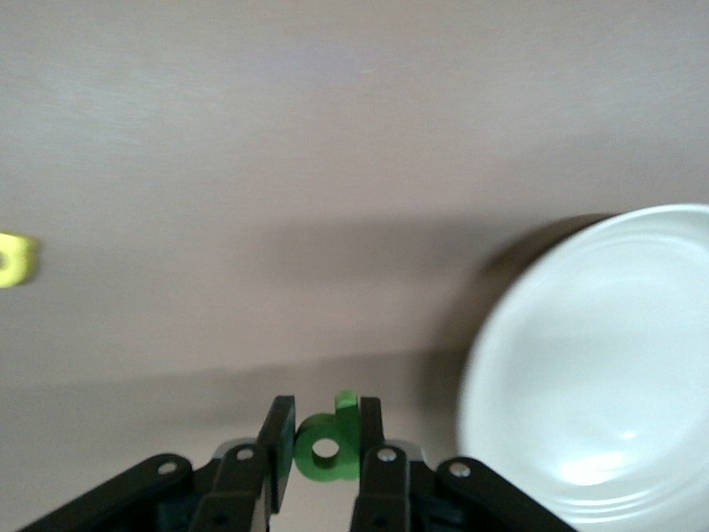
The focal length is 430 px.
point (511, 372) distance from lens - 22.3 cm.
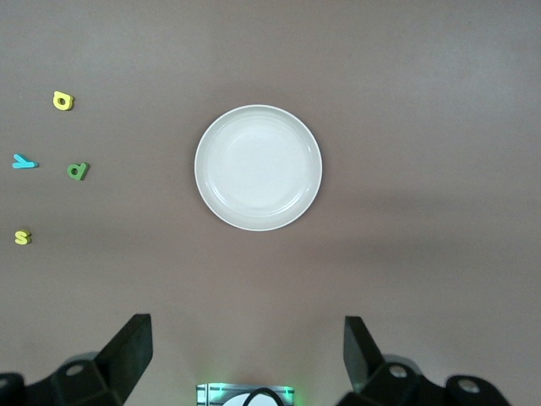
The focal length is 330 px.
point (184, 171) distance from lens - 53.3 cm.
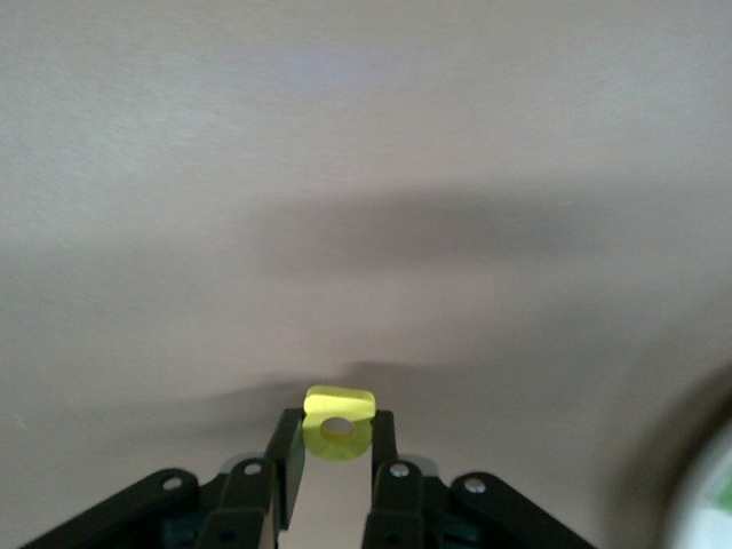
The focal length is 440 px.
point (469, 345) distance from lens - 19.0 cm.
